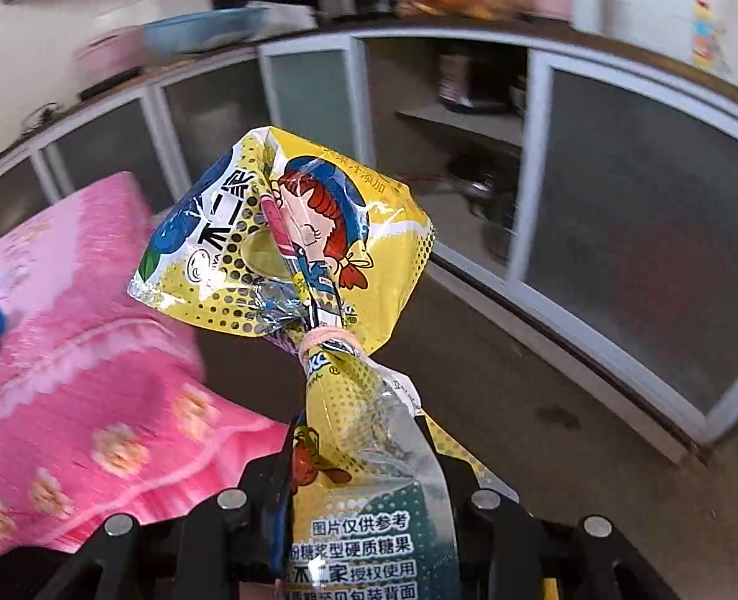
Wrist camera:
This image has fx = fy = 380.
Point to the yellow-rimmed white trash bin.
not in view
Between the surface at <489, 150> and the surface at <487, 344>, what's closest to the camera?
the surface at <487, 344>
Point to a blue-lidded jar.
no blue-lidded jar visible
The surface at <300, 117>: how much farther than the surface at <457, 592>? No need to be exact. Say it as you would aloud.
one hundred twenty-two centimetres
